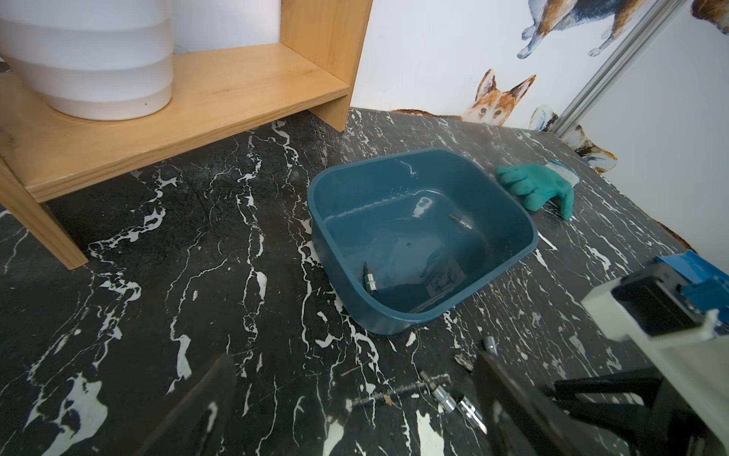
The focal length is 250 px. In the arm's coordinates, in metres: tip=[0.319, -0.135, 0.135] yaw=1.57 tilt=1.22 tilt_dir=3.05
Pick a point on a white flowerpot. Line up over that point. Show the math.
White flowerpot: at (89, 51)
Going straight down, the gripper lands at: (312, 418)
Error right in the picture ≈ -0.186 m
Error up in the picture ≈ 0.165 m
Picture right, in the arm's axes = (cos(yaw), sin(yaw)) = (cos(1.57), sin(1.57)) = (0.001, 1.000)
Picture up, in the arm's axes = (-sin(yaw), cos(yaw)) = (-1.000, 0.001)
Move = error right × picture right + error up × picture up = -0.186 × (0.001, 1.000) + 0.165 × (-1.000, 0.001) = (-0.165, -0.186) m
New position = tip + move = (0.319, -0.135) + (-0.165, -0.186) = (0.154, -0.321) m
Length of the move = √((-0.165)² + (-0.186)²) = 0.249 m
Already lined up (within 0.02 m)? 0.249 ≥ 0.02, so no
